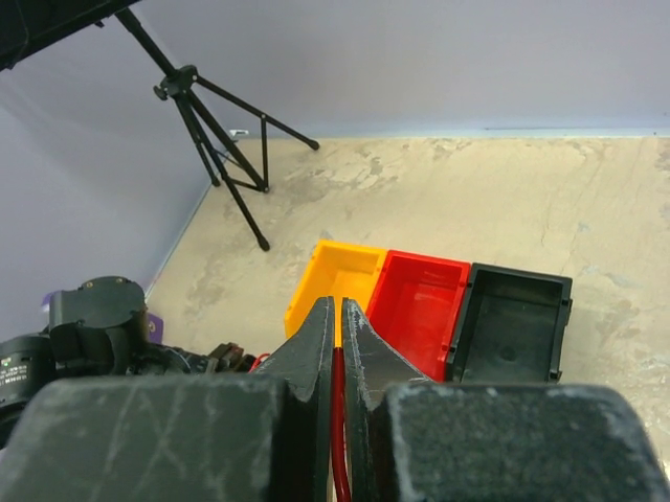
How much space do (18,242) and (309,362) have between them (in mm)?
811

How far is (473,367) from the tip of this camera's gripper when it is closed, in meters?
0.457

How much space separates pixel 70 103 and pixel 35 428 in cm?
89.0

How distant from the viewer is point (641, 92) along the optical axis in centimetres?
61.7

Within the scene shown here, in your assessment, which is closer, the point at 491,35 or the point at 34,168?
the point at 491,35

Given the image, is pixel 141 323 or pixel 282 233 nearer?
pixel 141 323

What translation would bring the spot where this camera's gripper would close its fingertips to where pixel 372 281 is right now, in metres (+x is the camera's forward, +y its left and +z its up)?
(0.439, -0.042, -0.017)

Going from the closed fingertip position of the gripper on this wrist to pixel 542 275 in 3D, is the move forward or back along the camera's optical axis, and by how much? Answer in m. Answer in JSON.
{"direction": "forward", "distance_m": 0.355}

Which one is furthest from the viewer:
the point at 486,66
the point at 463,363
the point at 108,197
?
the point at 108,197

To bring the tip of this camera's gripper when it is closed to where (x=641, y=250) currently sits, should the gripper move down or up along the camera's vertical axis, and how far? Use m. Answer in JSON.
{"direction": "up", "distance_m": 0.027}

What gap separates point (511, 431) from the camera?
31mm

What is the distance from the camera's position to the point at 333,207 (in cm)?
79.2

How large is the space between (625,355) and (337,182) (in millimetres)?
552

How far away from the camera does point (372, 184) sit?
78.6 cm

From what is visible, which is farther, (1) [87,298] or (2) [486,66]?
(2) [486,66]

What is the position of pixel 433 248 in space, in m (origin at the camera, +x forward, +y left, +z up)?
(0.669, -0.147, 0.015)

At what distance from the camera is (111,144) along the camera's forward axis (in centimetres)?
80.6

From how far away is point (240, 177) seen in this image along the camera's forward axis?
942 mm

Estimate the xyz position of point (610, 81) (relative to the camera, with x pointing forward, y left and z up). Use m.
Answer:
(0.617, -0.406, 0.268)

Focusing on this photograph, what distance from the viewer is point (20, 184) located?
2.233 feet

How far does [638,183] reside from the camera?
60.2 cm

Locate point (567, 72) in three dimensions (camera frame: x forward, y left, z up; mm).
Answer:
(630, -348, 286)

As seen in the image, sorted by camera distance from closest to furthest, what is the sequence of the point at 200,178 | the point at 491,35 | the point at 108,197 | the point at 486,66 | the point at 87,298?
1. the point at 87,298
2. the point at 491,35
3. the point at 486,66
4. the point at 108,197
5. the point at 200,178

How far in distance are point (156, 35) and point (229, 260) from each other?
1.670 feet

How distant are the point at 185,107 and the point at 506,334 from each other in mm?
592

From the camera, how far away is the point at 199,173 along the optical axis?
1002 mm

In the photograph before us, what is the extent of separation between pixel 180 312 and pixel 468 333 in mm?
543
